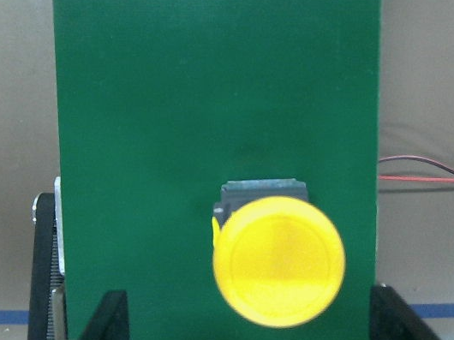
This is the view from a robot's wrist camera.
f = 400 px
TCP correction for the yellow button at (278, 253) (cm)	right: 0.9, up: 2.6
